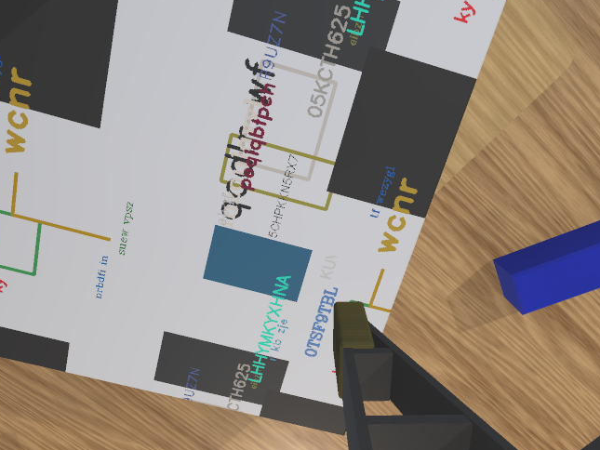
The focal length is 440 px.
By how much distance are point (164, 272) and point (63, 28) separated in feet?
0.309

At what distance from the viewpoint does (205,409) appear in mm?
279

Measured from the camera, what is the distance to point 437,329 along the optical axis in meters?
0.262

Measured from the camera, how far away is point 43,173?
0.548 feet

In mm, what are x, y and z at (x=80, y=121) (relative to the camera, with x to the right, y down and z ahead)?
(-80, -38, 162)

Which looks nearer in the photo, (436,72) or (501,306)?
(436,72)

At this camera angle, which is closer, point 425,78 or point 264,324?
point 425,78

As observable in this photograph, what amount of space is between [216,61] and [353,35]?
4.9cm

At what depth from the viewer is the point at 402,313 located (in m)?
0.259

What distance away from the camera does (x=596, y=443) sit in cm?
103.0

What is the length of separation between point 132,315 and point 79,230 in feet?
0.133

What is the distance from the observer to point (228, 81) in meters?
0.157

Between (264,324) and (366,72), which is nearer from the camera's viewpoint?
(366,72)

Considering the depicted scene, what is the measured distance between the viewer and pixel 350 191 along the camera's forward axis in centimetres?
16.8

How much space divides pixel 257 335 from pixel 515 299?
0.467ft

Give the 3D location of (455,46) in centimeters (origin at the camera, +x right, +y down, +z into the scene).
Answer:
(5.4, -6.2, 15.3)

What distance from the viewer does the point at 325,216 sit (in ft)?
0.560
